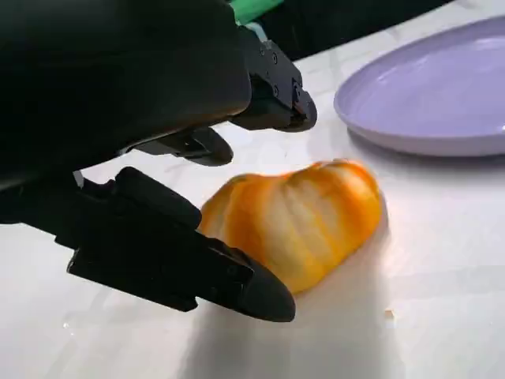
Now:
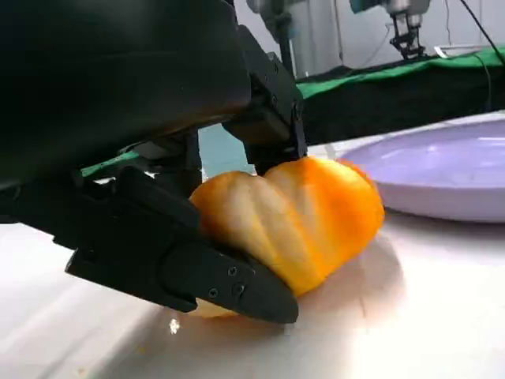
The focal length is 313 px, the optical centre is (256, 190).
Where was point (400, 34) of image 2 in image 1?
out of view
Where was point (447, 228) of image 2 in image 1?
[425, 162]
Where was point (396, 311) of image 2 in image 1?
[374, 246]
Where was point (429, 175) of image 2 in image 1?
[422, 97]
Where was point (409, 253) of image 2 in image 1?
[390, 192]
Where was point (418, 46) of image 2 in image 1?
out of view
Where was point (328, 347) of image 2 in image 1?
[326, 278]
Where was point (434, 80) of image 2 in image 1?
out of view
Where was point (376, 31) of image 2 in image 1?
out of view
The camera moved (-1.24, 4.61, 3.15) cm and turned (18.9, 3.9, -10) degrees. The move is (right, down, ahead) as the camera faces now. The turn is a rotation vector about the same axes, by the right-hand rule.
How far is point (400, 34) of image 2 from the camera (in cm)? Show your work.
In image 1: out of view, so can't triangulate
Depth by eye ≈ 109.6 cm
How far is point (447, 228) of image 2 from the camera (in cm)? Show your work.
In image 1: (425, 162)
Lens distortion: small
Corrected for the turn = (425, 162) rotated by (-18.9, -3.9, 10) degrees = (398, 294)
Disparity in y = 294 - 228 = 66 px
Pixels from centre = 294 - 190 = 104 px
Depth = (focal length · move down - pixels from centre · move ahead) / disparity = (313 · 4.61 - 104 · 3.15) / 66 = (1442.93 - 327.6) / 66 = 1115.33 / 66 = 16.9 cm
